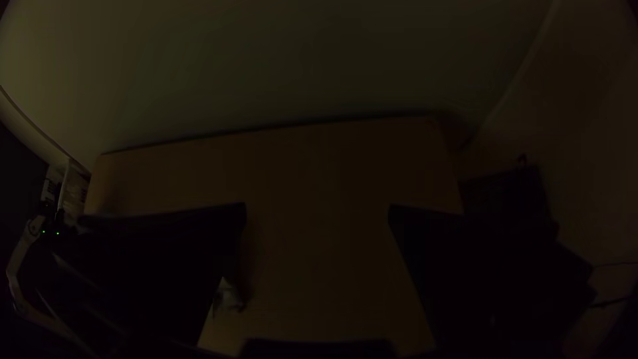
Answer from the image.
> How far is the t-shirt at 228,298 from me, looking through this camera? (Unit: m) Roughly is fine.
The depth is 0.37 m.
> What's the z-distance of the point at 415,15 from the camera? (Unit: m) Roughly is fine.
0.31 m from the camera.
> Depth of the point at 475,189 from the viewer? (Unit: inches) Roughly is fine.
45 in from the camera.
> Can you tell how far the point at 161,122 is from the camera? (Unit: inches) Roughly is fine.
That's 20 in.
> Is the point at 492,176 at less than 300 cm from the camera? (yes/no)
Yes
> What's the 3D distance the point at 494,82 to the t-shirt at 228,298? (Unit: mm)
821 mm or so.
